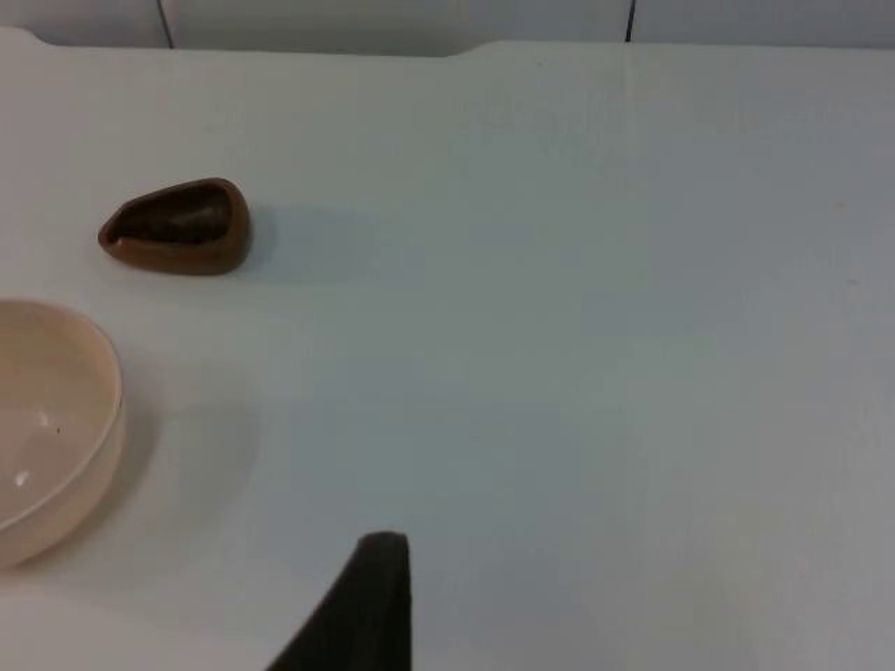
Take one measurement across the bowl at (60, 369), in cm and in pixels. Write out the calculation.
True size ≈ 11.6 cm
Edge pixels: (62, 306), (62, 537)
Size in pixels = 537 − 306 = 231 px
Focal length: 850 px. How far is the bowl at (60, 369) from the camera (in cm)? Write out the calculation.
Distance from the camera = focal length × true size / size in pixels = 850 × 11.6 / 231 = 42.7 cm
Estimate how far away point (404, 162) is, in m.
0.622
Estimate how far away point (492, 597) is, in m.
0.401
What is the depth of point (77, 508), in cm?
39.5
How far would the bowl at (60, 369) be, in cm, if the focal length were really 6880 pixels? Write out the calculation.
Distance from the camera = focal length × true size / size in pixels = 6880 × 11.6 / 231 = 345.5 cm
